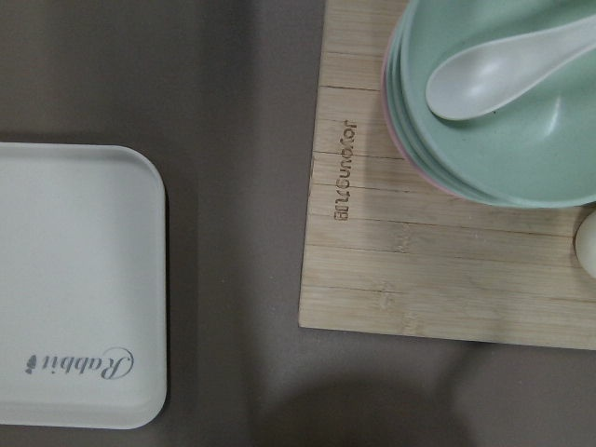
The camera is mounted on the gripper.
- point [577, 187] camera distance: 0.204 m
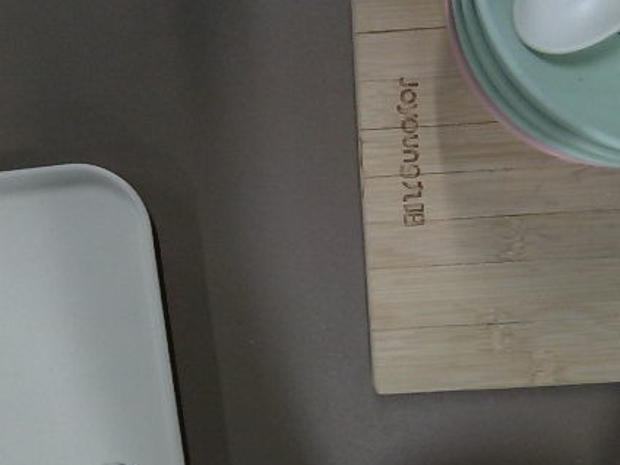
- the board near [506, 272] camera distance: 0.325 m
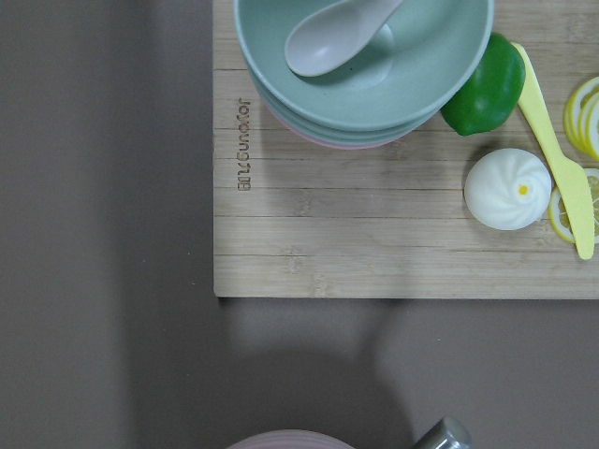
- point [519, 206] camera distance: 0.302 m
